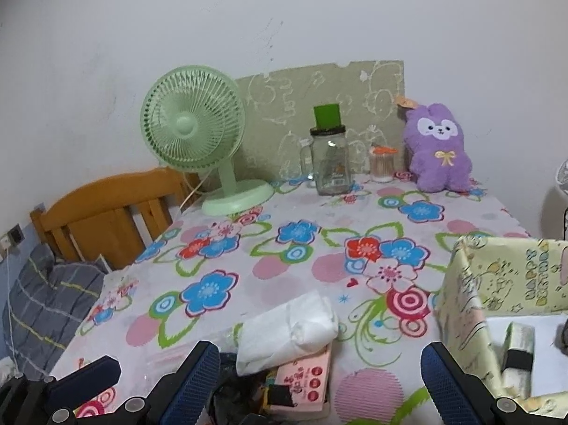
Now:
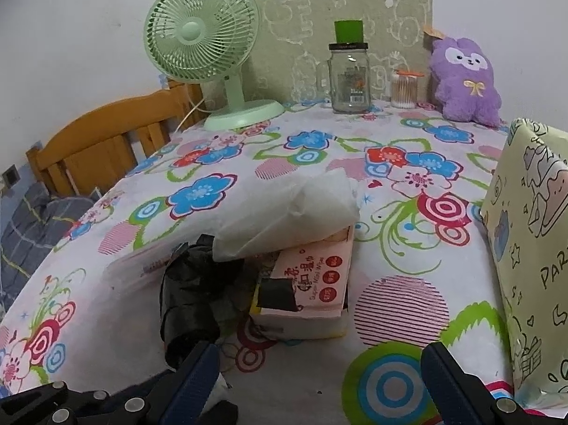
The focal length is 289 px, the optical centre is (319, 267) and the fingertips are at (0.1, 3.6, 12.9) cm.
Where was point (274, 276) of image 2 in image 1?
[277, 383]
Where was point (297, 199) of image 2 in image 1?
[295, 330]
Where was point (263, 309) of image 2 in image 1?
[271, 406]
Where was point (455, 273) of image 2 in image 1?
[412, 362]
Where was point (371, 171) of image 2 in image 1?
[349, 268]
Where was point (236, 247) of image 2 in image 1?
[254, 366]
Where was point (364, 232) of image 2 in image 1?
[343, 331]
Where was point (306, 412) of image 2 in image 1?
out of view
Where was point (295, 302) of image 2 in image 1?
[292, 401]
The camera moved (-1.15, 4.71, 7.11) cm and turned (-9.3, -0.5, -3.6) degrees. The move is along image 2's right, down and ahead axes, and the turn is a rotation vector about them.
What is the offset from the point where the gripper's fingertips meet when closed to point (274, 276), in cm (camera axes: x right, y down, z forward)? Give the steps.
In image 1: (277, 383)
Lens distortion: too large to triangulate
Depth by eye ≈ 15.0 cm
Right of the camera = (x - centre x) × depth / focal length = (274 - 319) × 15.0 / 289 = -2.3 cm
Down from the camera = (y - centre y) × depth / focal length = (276 - 267) × 15.0 / 289 = 0.5 cm
Offset = (right, down, depth) - fingertips = (-2.3, 0.5, 15.0) - (0.1, 3.6, 12.9) = (-2.4, -3.1, 2.1) cm
Between the fingers? no
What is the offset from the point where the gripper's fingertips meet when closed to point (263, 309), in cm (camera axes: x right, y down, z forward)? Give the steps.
In image 1: (271, 406)
Lens distortion: too large to triangulate
Depth by eye ≈ 14.0 cm
Right of the camera = (x - centre x) × depth / focal length = (263 - 319) × 14.0 / 289 = -2.7 cm
Down from the camera = (y - centre y) × depth / focal length = (309 - 267) × 14.0 / 289 = 2.0 cm
Offset = (right, down, depth) - fingertips = (-2.7, 2.0, 14.0) - (0.1, 3.6, 12.9) = (-2.8, -1.6, 1.1) cm
Between the fingers? maybe
